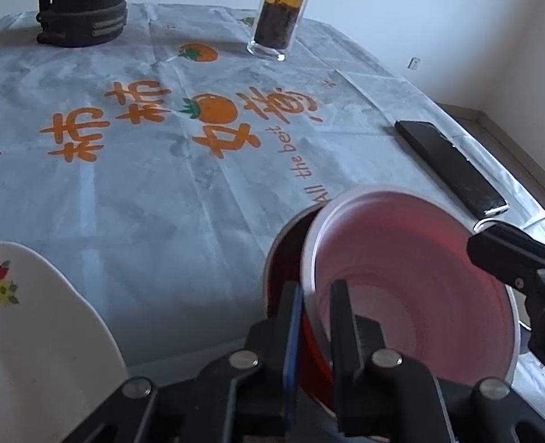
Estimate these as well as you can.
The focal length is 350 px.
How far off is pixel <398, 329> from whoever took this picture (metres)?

~0.174 metres

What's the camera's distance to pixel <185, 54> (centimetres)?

~39.6 centimetres

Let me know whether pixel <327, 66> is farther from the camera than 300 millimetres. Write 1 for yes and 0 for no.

1

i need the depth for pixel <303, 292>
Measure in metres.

~0.117 metres

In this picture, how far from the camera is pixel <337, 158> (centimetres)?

~31.1 centimetres

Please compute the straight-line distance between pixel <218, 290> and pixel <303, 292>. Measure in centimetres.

~8.5 centimetres

